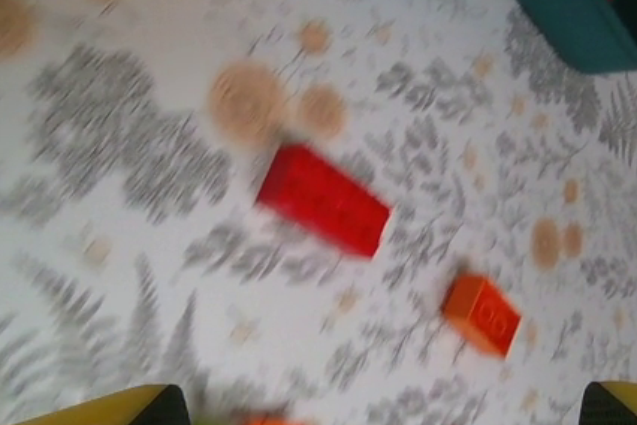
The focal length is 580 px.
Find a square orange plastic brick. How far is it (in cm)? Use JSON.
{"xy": [476, 307], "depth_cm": 34.3}
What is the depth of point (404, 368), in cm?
33.3
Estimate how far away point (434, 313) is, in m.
0.351
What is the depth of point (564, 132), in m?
0.456
